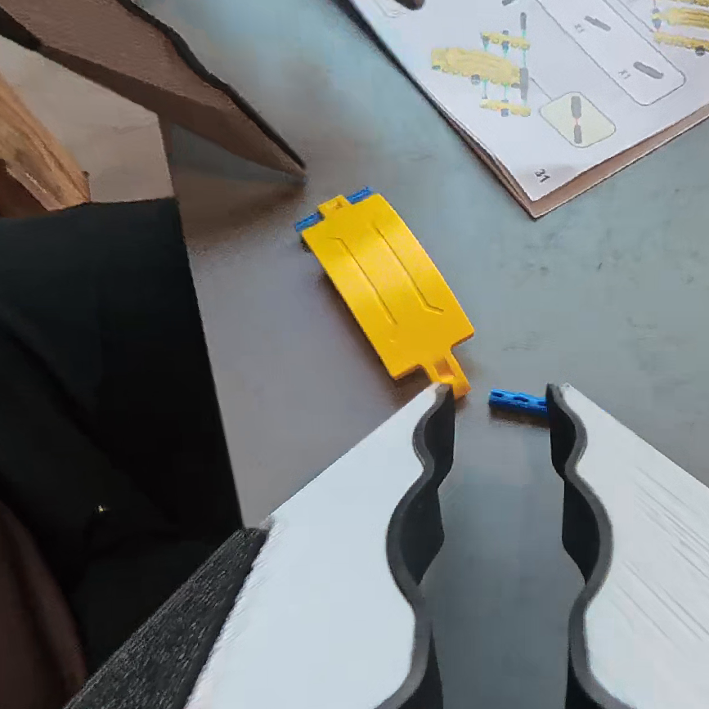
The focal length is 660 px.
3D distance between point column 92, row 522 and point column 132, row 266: 0.13 meters
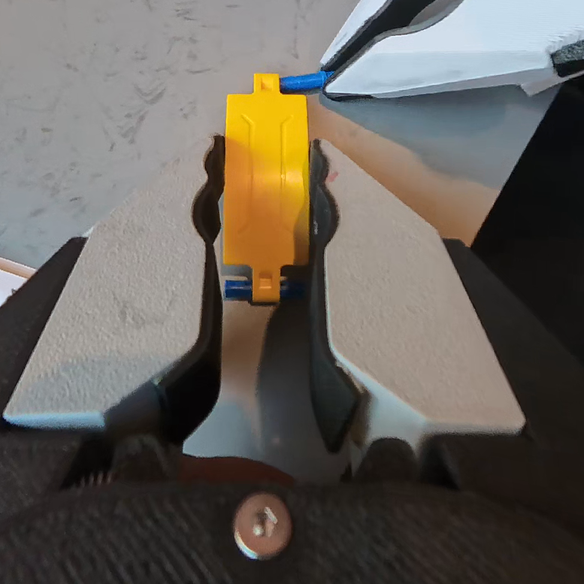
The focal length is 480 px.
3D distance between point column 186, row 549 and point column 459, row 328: 0.05 meters
